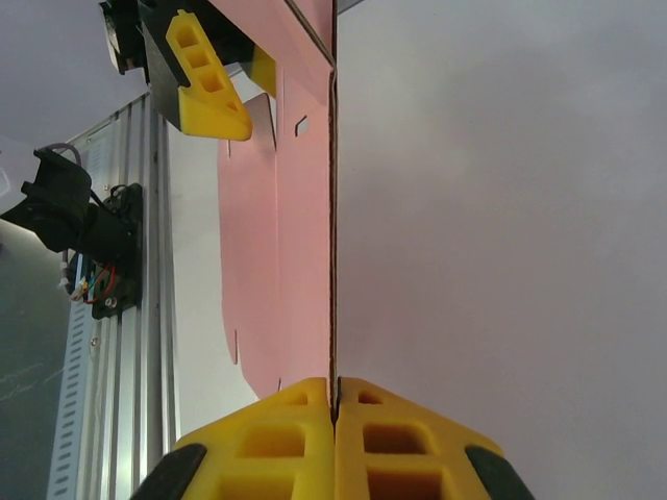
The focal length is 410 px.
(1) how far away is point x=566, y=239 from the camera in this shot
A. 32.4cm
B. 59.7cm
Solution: A
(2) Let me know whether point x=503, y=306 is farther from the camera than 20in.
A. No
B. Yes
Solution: A
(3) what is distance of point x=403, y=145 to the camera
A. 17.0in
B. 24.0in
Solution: A
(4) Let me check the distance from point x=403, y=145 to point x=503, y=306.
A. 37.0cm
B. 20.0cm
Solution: B
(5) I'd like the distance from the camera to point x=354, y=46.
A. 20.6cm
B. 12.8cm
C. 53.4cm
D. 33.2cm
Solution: C
